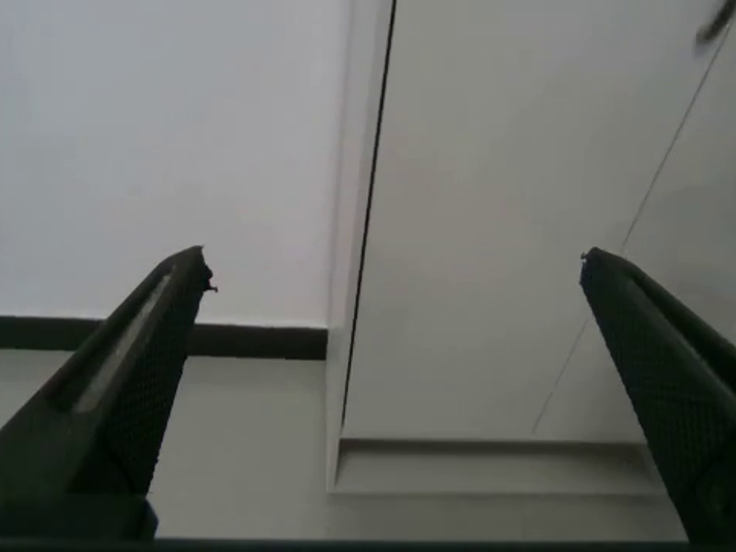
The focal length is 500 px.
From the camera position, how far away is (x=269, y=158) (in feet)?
1.612

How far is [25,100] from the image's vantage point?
438 millimetres

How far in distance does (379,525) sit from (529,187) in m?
0.359

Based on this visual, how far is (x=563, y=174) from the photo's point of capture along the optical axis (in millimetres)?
316

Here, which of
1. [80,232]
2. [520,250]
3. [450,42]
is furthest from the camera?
[80,232]

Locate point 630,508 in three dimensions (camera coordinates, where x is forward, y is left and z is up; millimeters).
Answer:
(531, -284, -251)

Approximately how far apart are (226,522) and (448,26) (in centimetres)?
45.9

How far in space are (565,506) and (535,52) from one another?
46.4cm

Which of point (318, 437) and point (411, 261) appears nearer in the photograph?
point (411, 261)

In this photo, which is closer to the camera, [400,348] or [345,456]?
[400,348]

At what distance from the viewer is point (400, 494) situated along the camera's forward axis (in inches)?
20.25

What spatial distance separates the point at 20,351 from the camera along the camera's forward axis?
576 mm

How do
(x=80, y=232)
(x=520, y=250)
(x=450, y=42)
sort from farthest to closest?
1. (x=80, y=232)
2. (x=520, y=250)
3. (x=450, y=42)

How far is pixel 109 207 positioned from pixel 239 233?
0.436ft

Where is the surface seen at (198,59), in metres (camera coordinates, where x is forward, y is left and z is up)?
(0.437, 0.151, 0.193)

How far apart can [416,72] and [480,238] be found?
0.395 ft

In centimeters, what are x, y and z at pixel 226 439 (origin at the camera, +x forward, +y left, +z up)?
(53.0, 15.4, -17.7)

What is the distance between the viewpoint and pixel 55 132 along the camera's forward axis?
1.496 ft

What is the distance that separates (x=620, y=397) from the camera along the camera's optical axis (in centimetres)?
46.2

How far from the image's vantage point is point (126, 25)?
16.44 inches

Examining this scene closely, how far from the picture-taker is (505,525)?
1.651 feet

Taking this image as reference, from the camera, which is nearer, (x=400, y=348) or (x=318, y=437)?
(x=400, y=348)

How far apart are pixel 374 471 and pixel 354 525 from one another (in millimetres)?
57
